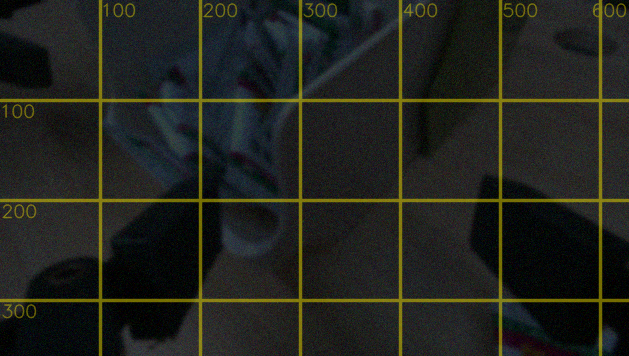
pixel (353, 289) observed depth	0.16 meters
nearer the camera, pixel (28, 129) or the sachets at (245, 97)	The sachets at (245, 97)
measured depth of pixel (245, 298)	0.16 meters
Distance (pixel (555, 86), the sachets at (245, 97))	0.25 meters
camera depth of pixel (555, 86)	0.26 meters
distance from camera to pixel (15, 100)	0.29 meters
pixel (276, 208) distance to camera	0.15 meters
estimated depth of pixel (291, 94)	0.16 meters
